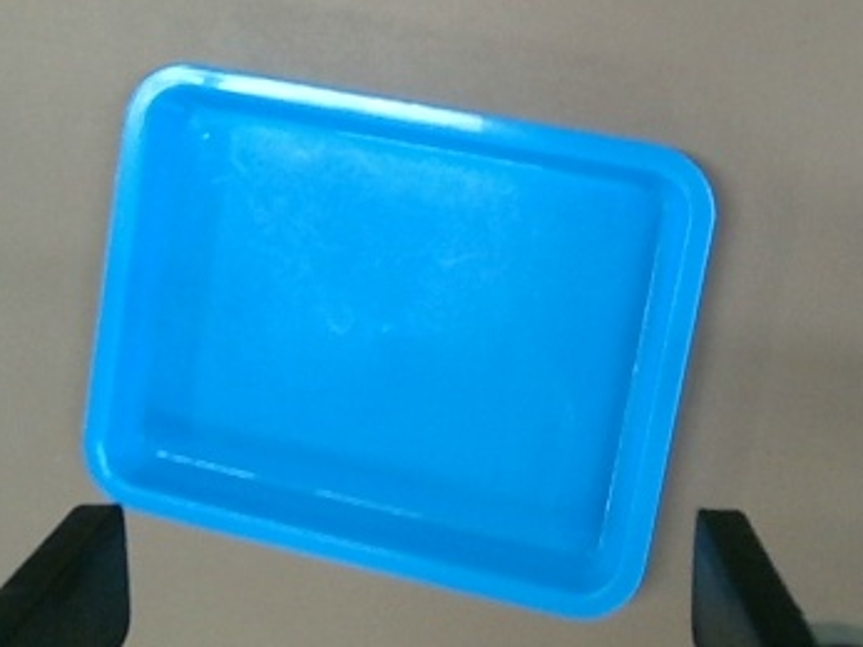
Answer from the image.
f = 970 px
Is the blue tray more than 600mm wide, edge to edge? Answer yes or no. no
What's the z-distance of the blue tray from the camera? approximately 563mm
